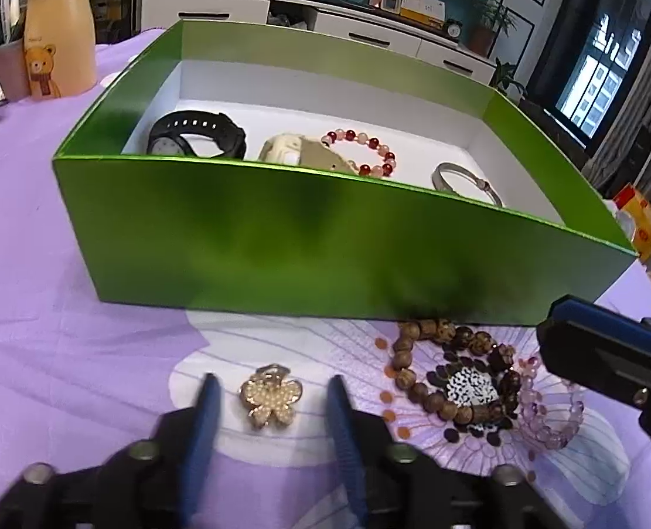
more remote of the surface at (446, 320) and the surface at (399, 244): the surface at (446, 320)
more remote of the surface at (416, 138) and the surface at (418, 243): the surface at (416, 138)
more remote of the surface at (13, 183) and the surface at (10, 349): the surface at (13, 183)
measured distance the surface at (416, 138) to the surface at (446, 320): 0.20m
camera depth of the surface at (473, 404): 0.15m
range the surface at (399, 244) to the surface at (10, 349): 0.16m
